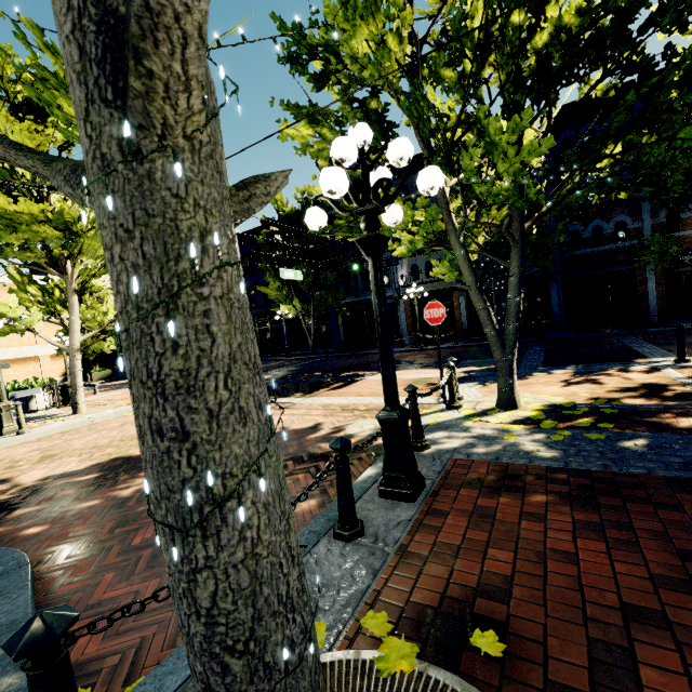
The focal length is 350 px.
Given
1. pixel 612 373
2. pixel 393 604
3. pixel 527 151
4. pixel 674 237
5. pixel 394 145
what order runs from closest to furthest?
pixel 393 604 → pixel 394 145 → pixel 527 151 → pixel 612 373 → pixel 674 237

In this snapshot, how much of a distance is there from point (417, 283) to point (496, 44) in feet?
58.6

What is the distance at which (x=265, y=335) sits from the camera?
3108cm

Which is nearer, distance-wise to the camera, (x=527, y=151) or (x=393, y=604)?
(x=393, y=604)

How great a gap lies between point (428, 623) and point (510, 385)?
457 centimetres

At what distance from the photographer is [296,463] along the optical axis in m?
5.11

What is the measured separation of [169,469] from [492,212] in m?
7.32

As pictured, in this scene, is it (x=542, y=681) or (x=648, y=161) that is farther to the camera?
(x=648, y=161)

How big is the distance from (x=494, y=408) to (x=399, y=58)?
18.1ft

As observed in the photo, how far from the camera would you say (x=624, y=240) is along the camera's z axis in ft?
59.4

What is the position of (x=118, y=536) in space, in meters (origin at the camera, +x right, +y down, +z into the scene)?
(-2.42, 2.03, 3.68)

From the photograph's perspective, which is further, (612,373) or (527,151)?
(612,373)

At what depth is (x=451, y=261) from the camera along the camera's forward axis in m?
16.8

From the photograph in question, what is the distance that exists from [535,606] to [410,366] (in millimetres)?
11879

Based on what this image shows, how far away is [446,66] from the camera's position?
218 inches

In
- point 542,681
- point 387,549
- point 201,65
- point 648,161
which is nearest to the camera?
point 201,65

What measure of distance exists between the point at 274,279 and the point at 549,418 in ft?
66.5

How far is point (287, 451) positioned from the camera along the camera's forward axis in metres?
5.68

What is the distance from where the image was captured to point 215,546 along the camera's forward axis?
0.74 m

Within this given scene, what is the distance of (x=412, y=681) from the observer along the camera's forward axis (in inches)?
66.7

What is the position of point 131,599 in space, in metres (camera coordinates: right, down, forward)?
(-1.69, 1.99, 2.72)

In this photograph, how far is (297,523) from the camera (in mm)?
3496

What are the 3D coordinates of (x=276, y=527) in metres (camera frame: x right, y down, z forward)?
(-0.17, 0.44, 0.84)
